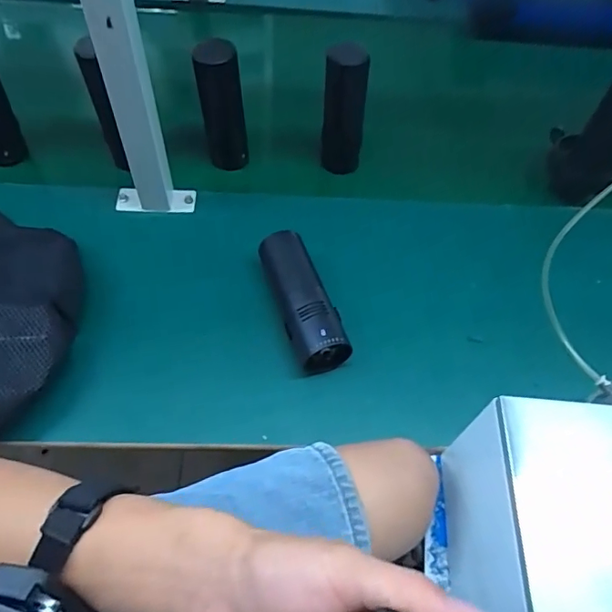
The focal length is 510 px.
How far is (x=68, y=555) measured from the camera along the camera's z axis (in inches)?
9.94

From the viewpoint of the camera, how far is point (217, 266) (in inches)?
25.61

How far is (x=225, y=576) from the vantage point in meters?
0.229

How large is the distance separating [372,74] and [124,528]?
1118 mm

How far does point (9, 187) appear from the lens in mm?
672

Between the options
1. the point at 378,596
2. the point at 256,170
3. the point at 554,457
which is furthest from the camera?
the point at 256,170

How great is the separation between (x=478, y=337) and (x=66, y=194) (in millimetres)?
555

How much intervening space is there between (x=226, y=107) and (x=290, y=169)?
12.7 centimetres

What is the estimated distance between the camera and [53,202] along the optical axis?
0.666 meters

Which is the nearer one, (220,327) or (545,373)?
(545,373)

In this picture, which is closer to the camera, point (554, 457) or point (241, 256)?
point (554, 457)

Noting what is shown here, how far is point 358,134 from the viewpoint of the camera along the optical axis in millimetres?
679

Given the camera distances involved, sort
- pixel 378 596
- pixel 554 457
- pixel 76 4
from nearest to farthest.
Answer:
1. pixel 378 596
2. pixel 554 457
3. pixel 76 4

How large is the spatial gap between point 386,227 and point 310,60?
0.781 meters

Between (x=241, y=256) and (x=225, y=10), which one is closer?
(x=241, y=256)

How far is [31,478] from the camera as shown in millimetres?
292

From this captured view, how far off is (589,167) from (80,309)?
666 mm

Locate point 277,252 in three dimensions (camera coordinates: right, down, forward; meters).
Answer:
(-0.032, -0.060, 0.567)

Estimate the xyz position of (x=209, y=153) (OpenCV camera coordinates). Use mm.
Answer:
(-139, -219, 727)

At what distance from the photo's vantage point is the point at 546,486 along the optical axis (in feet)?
1.278

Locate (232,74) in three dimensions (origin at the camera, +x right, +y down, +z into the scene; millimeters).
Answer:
(-88, -278, 607)

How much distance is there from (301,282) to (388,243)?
0.463 ft

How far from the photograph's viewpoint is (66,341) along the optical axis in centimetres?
53.2
